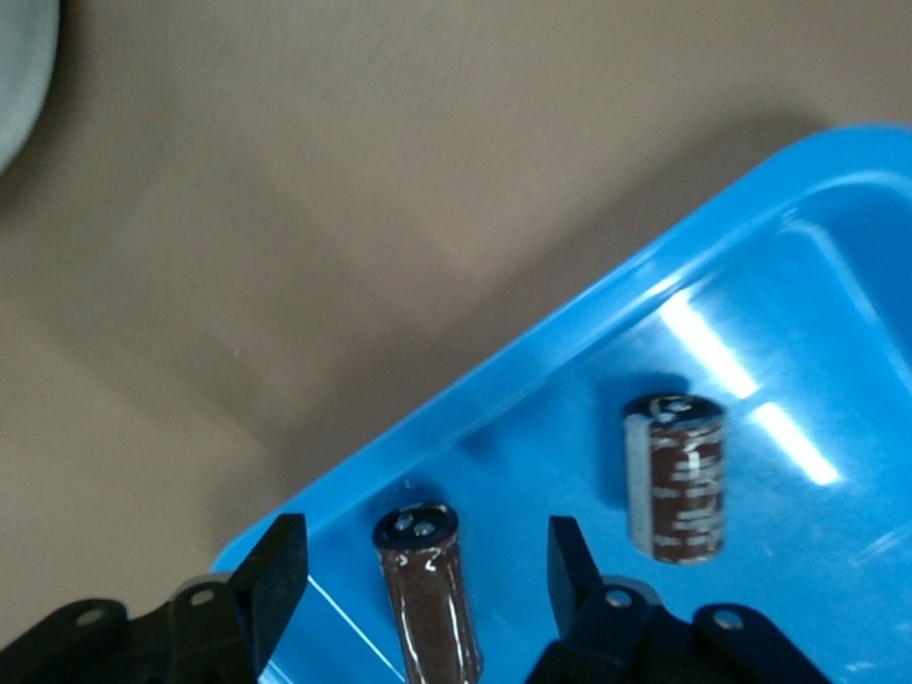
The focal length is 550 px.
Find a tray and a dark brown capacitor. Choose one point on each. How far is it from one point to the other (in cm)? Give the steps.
Tray: pixel (767, 307), depth ~ 17.3 cm
Dark brown capacitor: pixel (416, 542), depth ~ 18.1 cm
Gap across the image ~ 13.5 cm
Depth gap = 18.1 - 17.3 = 0.8 cm
Straight-line distance = sqrt(gap across the image**2 + depth gap**2) = sqrt(13.5**2 + 0.8**2) = 13.5 cm
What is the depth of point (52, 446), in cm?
20.7
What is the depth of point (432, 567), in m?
0.179
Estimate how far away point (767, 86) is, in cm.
16.0
